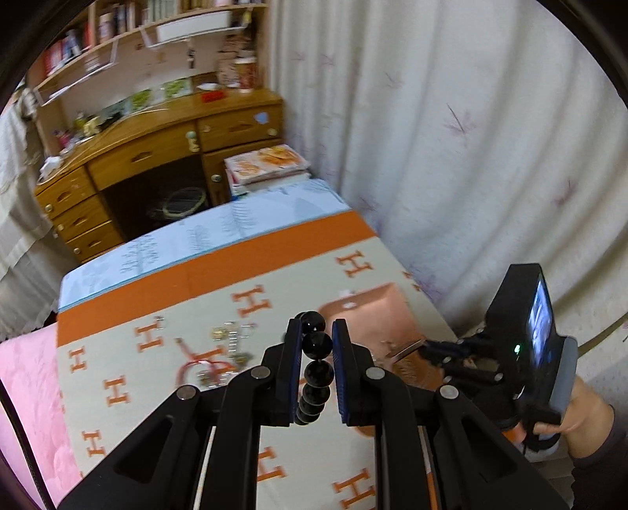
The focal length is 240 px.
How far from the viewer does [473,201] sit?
34.5cm

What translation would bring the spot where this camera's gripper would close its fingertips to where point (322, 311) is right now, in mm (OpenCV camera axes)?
(13, 22, 171)

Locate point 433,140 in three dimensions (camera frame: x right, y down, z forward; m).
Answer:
(0.196, -0.204, 0.316)

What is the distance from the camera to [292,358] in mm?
86

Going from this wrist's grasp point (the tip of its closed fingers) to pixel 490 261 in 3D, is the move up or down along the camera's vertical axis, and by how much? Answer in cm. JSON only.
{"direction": "up", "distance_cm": 4.2}

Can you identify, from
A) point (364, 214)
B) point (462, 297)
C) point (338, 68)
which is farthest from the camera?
point (364, 214)

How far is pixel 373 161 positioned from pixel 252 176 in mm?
370

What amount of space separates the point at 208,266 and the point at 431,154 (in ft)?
1.363

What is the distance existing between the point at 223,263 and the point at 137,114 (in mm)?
1131

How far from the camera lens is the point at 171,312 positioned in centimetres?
31.9

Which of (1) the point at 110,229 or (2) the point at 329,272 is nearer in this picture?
(2) the point at 329,272

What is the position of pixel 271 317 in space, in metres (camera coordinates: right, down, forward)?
(-0.057, 0.072, 0.331)

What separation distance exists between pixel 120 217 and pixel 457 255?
131.1cm

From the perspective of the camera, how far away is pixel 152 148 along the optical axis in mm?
694

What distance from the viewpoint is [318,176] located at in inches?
35.41

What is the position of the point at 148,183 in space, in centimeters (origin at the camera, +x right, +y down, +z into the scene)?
(-86.4, -43.8, 100.3)

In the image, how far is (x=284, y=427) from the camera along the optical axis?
0.244m

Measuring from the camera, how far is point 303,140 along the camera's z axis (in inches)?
33.09

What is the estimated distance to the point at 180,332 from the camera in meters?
0.304

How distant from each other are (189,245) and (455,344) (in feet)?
1.436

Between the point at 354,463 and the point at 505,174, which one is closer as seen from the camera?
the point at 354,463

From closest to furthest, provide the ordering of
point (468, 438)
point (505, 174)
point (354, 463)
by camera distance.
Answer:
point (468, 438), point (354, 463), point (505, 174)

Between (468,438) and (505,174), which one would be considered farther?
(505,174)

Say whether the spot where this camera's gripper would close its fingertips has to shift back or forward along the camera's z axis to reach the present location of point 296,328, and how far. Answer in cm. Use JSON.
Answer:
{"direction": "back", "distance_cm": 2.1}

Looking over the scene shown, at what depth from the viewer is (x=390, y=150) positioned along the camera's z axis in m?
0.500

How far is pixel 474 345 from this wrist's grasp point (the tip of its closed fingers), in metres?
0.190

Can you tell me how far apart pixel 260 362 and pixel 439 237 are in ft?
1.336
